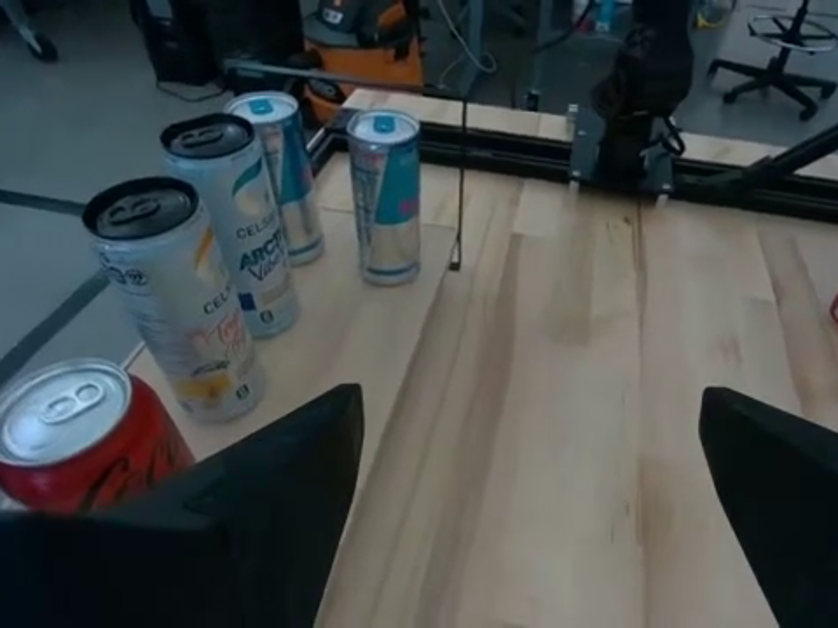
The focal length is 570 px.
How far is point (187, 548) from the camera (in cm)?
4.8
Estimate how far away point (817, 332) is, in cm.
54.7
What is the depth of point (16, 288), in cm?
169.3
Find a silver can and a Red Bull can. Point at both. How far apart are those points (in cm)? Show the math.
Silver can: pixel (215, 154), depth ≈ 32.7 cm
Red Bull can: pixel (381, 133), depth ≈ 39.9 cm
Offset in the image plane ≈ 9.0 cm
Depth offset = 39.9 - 32.7 = 7.2 cm
Straight-line distance = √(offset in the image plane² + depth offset²) = √(9.0² + 7.2²) = 11.5 cm
